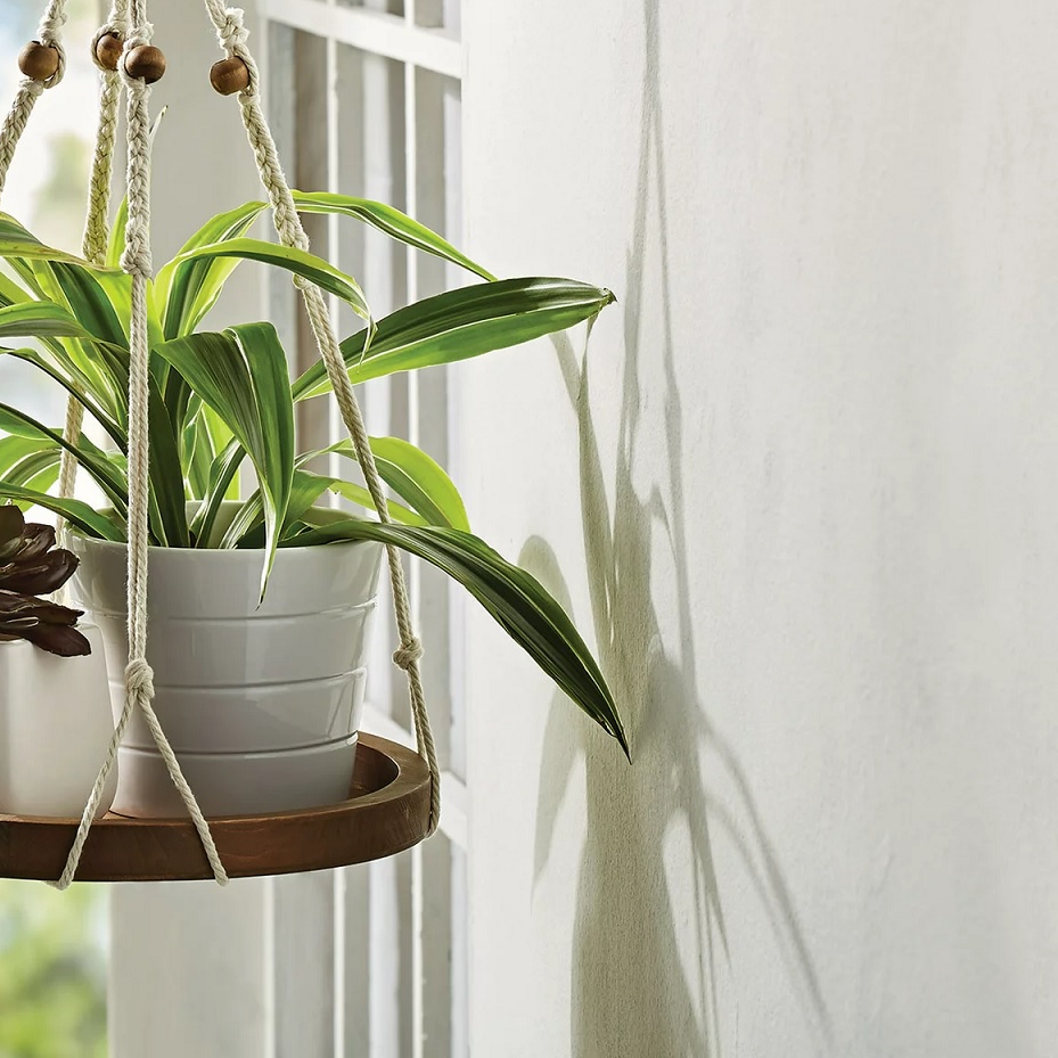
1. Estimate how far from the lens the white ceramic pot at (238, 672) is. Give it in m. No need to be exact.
1.5 m
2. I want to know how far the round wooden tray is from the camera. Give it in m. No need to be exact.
1.4 m
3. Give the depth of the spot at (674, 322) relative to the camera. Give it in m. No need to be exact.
1.4 m
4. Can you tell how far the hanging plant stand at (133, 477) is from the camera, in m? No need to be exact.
1.4 m
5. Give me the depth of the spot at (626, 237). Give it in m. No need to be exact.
1.5 m
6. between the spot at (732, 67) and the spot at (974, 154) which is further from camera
The spot at (732, 67)
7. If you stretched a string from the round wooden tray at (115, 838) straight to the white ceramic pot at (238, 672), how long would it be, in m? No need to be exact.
0.1 m
